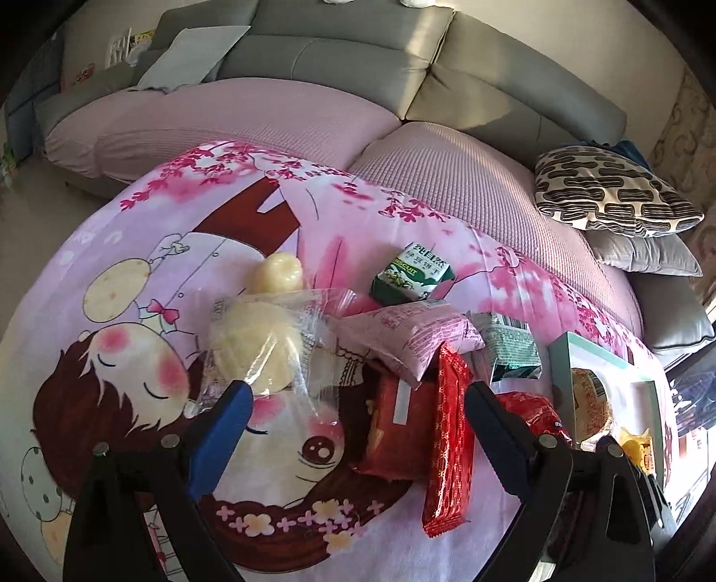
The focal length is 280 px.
### how far is the spot at [430, 328] from the spot at [484, 456] in real life
No need to be exact.
About 0.11 m

### Is the spot at [238, 362] in excess of 0.3 m from the lens?
No

### Determine whether the spot at [218, 194] or the spot at [430, 328] is closer to the camera.
The spot at [430, 328]

### Can you tell how far the spot at [322, 271] is from the camera? No need to be exact.
About 0.22 m

